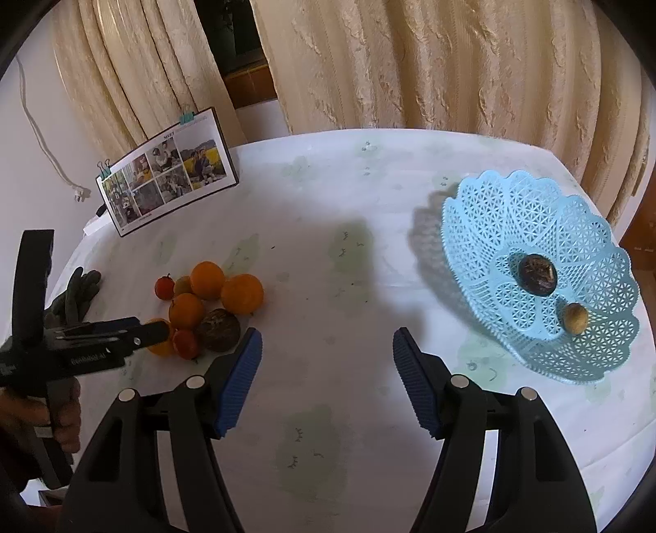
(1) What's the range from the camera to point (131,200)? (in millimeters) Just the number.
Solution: 364
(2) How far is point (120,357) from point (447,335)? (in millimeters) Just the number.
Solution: 238
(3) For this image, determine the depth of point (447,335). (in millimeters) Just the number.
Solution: 172
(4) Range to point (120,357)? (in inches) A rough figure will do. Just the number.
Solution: 5
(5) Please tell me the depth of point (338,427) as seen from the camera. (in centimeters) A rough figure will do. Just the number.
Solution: 15
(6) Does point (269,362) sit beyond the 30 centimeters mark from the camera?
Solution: no
